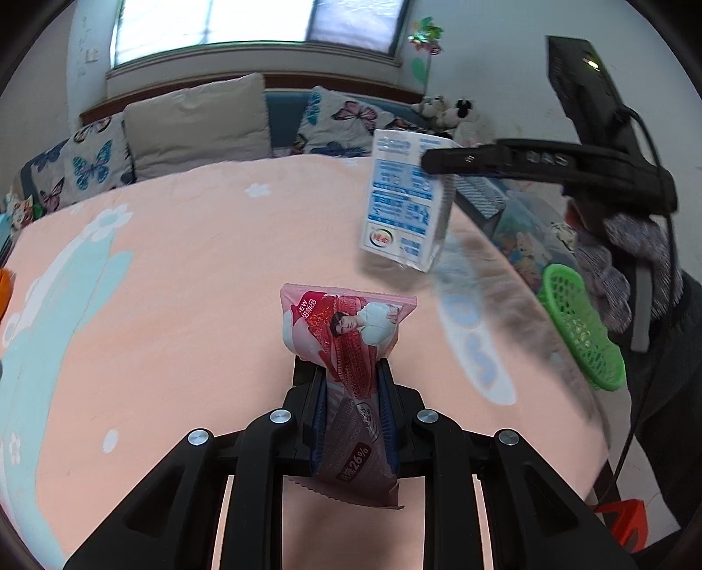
viewer distance to the pink snack wrapper at column 347, row 333	4.2 inches
greater camera distance (the spot at pixel column 345, row 150, the pink tablecloth at column 198, row 285)	the spot at pixel column 345, row 150
the spot at pixel column 396, row 432 vs the spot at pixel column 567, row 358 nearer	the spot at pixel column 396, row 432
closer to camera (the spot at pixel column 486, row 279 vs the spot at pixel column 567, row 312)	the spot at pixel column 486, row 279
depth reading for the spot at pixel column 194, row 97	26.7 inches
estimated depth of the spot at pixel column 467, row 241	15.5 inches
